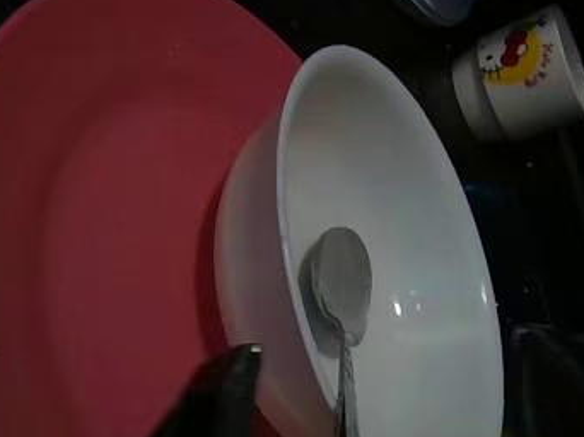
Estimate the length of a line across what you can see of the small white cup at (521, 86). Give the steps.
Real span ≈ 7.8 cm
Edge pixels: (502, 28), (536, 131)
Span in the image = √((536 − 502)² + (131 − 28)²) = 108 px
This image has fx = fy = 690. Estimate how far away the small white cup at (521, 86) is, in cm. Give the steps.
Depth = focal length × real span / span in the image = 690 × 7.8 / 108 = 49.8 cm
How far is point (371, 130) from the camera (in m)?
0.256
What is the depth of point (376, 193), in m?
0.270
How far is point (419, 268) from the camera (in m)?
0.278
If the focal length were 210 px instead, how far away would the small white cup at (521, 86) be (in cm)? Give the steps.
Depth = focal length × real span / span in the image = 210 × 7.8 / 108 = 15.2 cm
